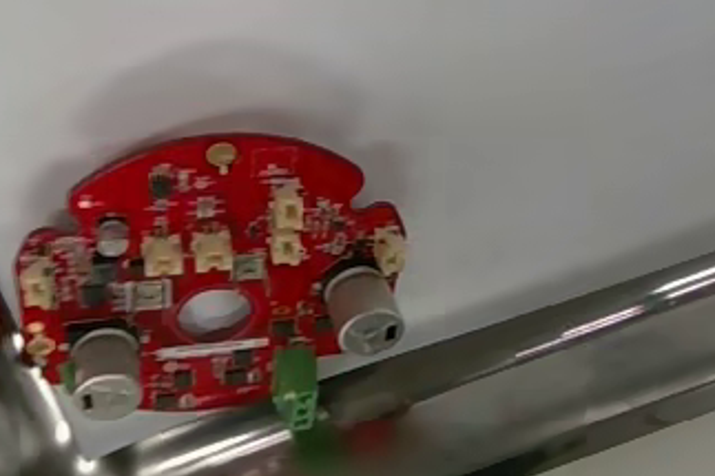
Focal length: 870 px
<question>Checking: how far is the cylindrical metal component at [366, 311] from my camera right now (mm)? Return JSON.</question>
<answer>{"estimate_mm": 200}</answer>
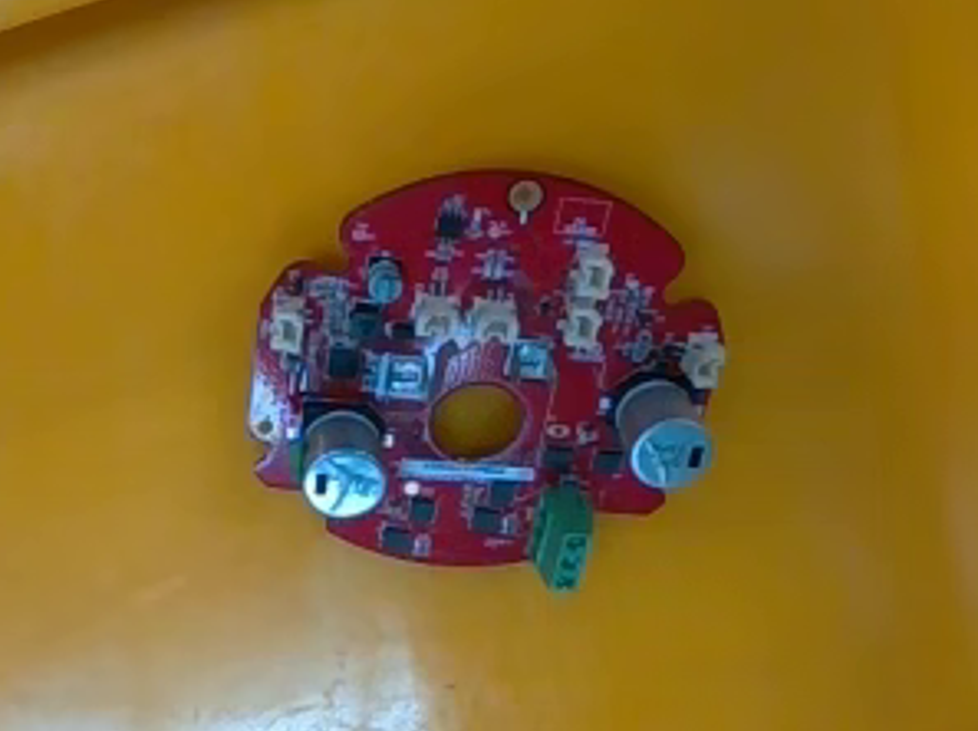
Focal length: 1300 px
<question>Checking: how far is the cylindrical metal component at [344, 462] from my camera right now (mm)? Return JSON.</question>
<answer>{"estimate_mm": 245}</answer>
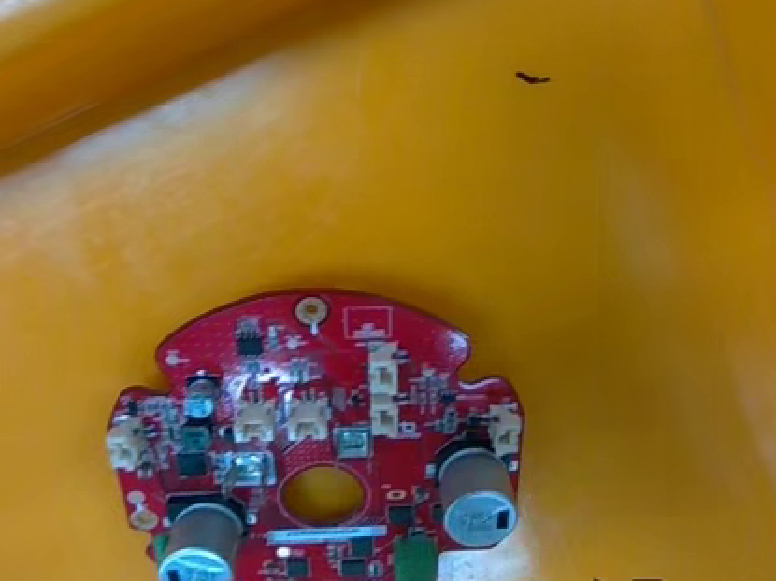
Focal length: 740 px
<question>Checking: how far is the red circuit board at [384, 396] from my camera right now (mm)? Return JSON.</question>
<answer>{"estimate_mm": 153}</answer>
